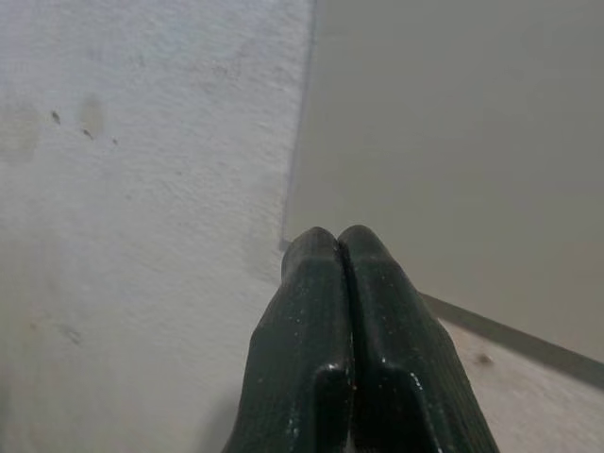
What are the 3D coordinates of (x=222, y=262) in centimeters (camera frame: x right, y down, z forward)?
(-4.1, 2.2, 20.0)

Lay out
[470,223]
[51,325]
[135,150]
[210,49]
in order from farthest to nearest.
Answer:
[51,325]
[135,150]
[210,49]
[470,223]

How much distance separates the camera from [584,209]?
0.351 feet

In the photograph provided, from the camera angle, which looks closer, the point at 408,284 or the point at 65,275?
the point at 408,284

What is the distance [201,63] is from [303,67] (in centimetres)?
5.5

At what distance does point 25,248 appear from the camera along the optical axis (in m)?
0.34

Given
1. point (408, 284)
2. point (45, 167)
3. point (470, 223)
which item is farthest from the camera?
point (45, 167)

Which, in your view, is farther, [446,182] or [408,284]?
[446,182]

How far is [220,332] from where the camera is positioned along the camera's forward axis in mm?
216

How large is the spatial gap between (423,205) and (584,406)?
0.08 metres

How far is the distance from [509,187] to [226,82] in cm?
11.9

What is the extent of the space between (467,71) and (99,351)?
1.085 ft

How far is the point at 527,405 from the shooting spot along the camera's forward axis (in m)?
0.13

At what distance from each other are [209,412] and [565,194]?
0.757 feet

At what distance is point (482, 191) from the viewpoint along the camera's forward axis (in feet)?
0.39

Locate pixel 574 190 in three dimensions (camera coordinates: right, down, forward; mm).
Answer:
(76, -9, 107)

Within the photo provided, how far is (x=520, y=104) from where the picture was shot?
0.356ft

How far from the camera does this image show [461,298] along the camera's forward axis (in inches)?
5.28

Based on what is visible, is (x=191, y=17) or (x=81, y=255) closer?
(x=191, y=17)

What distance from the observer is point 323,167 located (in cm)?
15.1

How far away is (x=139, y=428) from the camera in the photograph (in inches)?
12.18

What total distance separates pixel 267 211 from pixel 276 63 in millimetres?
62

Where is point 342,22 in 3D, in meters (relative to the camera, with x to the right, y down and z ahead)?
(0.014, -0.068, 0.131)
